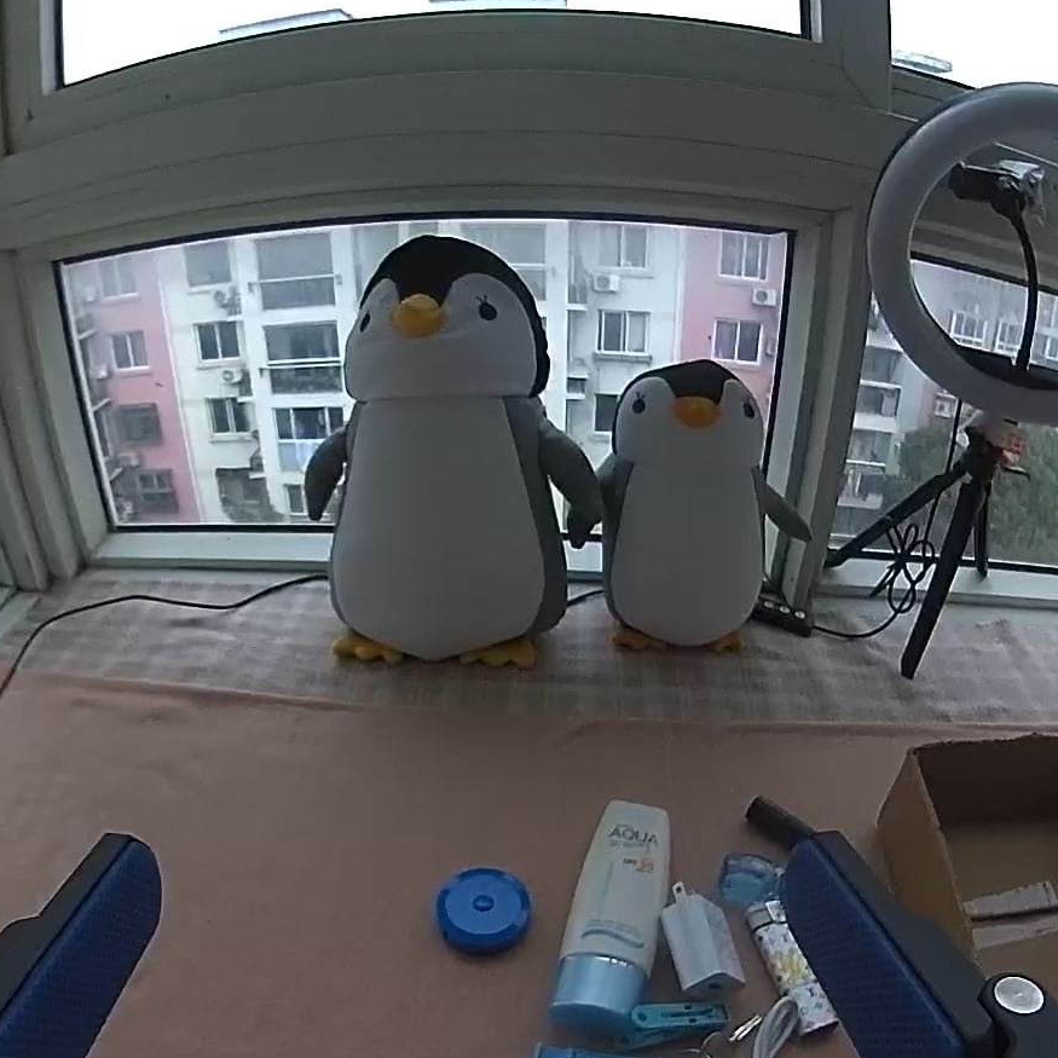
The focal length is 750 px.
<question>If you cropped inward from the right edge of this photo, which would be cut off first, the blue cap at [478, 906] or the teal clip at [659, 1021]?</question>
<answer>The teal clip.</answer>
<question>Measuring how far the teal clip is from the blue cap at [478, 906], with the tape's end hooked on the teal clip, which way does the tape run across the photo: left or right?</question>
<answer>Left.</answer>
